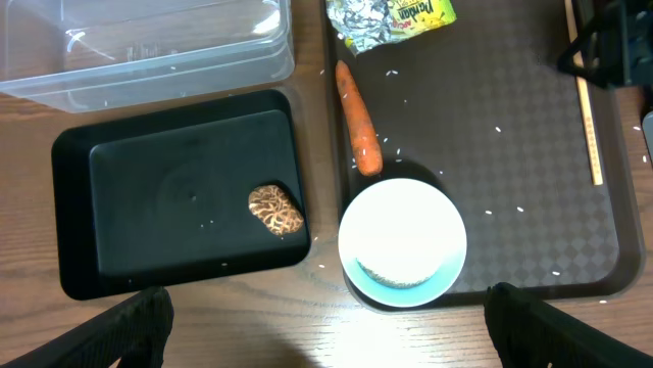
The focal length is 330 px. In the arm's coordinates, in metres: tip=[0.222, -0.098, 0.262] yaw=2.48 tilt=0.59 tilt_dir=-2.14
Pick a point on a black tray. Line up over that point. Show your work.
Black tray: pixel (159, 172)
Going straight down, the gripper lands at: (341, 250)
Gap right in the image ≈ -0.214 m
Gap up in the image ≈ 0.083 m
Image right, in the arm's axes = (cos(yaw), sin(yaw)) = (cos(2.48), sin(2.48)) = (-0.789, 0.614)
Image up, in the arm's axes = (-sin(yaw), cos(yaw)) = (-0.614, -0.789)
Move = gap right × image right + gap up × image up = -0.214 × (-0.789, 0.614) + 0.083 × (-0.614, -0.789) = (0.118, -0.197) m
New position = tip + move = (0.222, -0.098) + (0.118, -0.197) = (0.340, -0.295) m
Distance to move = √(0.118² + (-0.197)²) = 0.230 m
Already lined up (within 0.02 m)? 0.230 ≥ 0.02, so no
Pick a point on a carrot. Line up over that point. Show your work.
Carrot: pixel (365, 147)
Going straight down, the gripper lands at: (341, 250)
Gap right in the image ≈ 0.024 m
Gap up in the image ≈ 0.104 m
Image right, in the arm's axes = (cos(yaw), sin(yaw)) = (cos(2.48), sin(2.48)) = (-0.789, 0.614)
Image up, in the arm's axes = (-sin(yaw), cos(yaw)) = (-0.614, -0.789)
Move = gap right × image right + gap up × image up = 0.024 × (-0.789, 0.614) + 0.104 × (-0.614, -0.789) = (-0.083, -0.067) m
New position = tip + move = (0.222, -0.098) + (-0.083, -0.067) = (0.139, -0.165) m
Distance to move = √((-0.083)² + (-0.067)²) = 0.107 m
Already lined up (within 0.02 m)? 0.107 ≥ 0.02, so no
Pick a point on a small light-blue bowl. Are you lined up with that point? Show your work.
Small light-blue bowl: pixel (427, 205)
Going straight down, the gripper lands at: (341, 250)
Gap right in the image ≈ 0.085 m
Gap up in the image ≈ 0.044 m
Image right, in the arm's axes = (cos(yaw), sin(yaw)) = (cos(2.48), sin(2.48)) = (-0.789, 0.614)
Image up, in the arm's axes = (-sin(yaw), cos(yaw)) = (-0.614, -0.789)
Move = gap right × image right + gap up × image up = 0.085 × (-0.789, 0.614) + 0.044 × (-0.614, -0.789) = (-0.094, 0.017) m
New position = tip + move = (0.222, -0.098) + (-0.094, 0.017) = (0.128, -0.081) m
Distance to move = √((-0.094)² + 0.017²) = 0.096 m
Lined up (within 0.02 m)? 0.096 ≥ 0.02, so no
